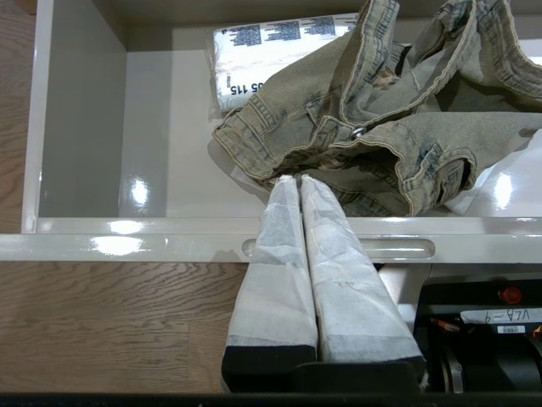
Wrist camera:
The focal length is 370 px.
Checking: how far is pixel (257, 193) from my camera right now? I need it in cm. -> 47 centimetres.
How far into the scene is pixel (380, 234), counting from the camera? I need it in cm. -> Depth: 24 centimetres.
Which lies at the greater depth: pixel (447, 246) or pixel (453, 102)? -> Pixel (453, 102) is farther.
Compute the depth of pixel (199, 159) in camera coordinates. I need it in cm. -> Pixel (199, 159) sits about 48 centimetres away.
nearer the camera? pixel (148, 71) or pixel (232, 121) -> Should be pixel (232, 121).
Please determine how far apart pixel (453, 102) and pixel (199, 159) are. I need it in cm. -> Somewhere around 31 centimetres.
